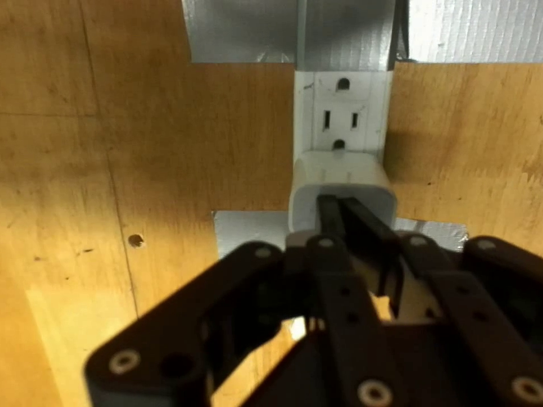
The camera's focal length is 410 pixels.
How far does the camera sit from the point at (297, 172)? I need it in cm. 19.3 cm
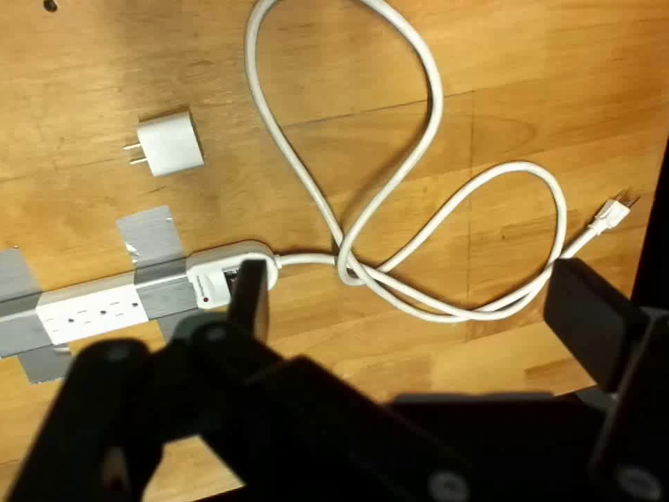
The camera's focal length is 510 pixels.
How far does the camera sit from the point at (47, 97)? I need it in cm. 39.2 cm
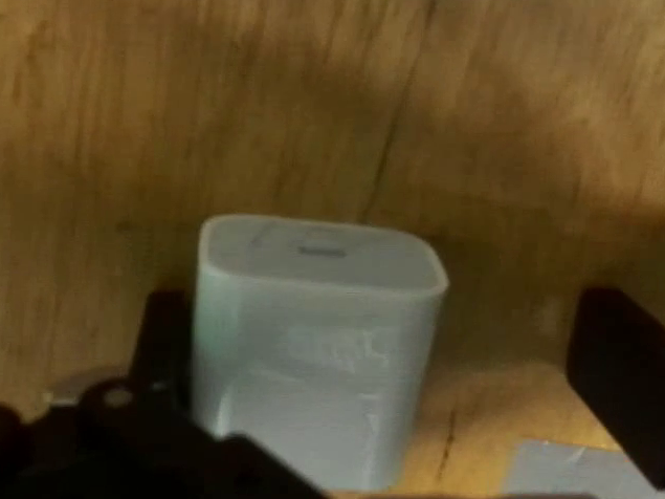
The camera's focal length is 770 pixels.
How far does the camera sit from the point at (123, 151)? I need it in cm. 13.2 cm
